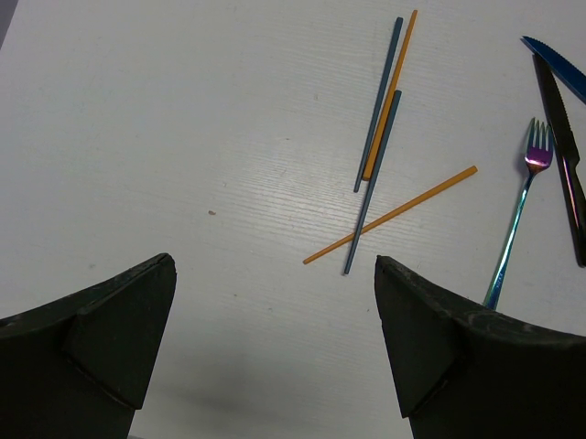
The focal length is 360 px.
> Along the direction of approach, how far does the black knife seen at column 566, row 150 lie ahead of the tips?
The black knife seen at column 566, row 150 lies ahead of the gripper tips, along the gripper axis, by 19.4 cm.
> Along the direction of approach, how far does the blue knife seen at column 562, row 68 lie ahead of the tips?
The blue knife seen at column 562, row 68 lies ahead of the gripper tips, along the gripper axis, by 26.9 cm.
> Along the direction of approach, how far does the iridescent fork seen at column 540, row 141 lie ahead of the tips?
The iridescent fork seen at column 540, row 141 lies ahead of the gripper tips, along the gripper axis, by 19.4 cm.
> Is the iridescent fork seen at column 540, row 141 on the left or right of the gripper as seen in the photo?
Relative to my fingers, the iridescent fork seen at column 540, row 141 is on my right.
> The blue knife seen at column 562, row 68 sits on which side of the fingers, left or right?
The blue knife seen at column 562, row 68 lies to the gripper's right.
